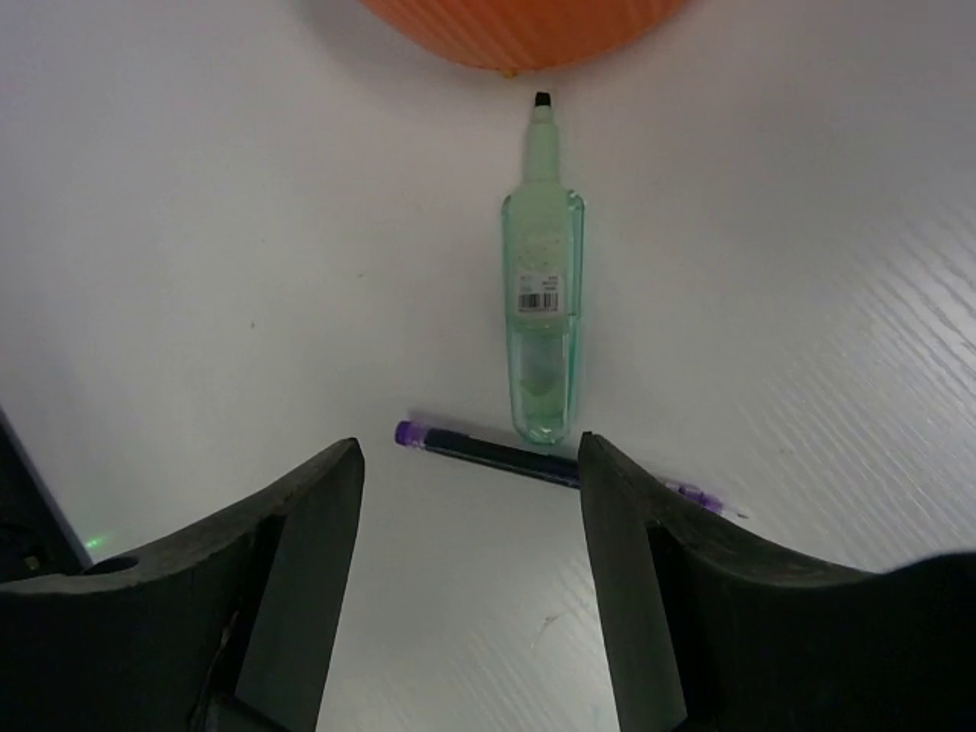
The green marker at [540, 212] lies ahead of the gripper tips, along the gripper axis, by 8 cm.
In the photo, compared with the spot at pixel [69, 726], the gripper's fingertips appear higher.
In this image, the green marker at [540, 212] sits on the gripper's right.
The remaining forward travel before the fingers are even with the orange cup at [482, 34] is 9 cm.
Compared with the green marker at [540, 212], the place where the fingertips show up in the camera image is lower.
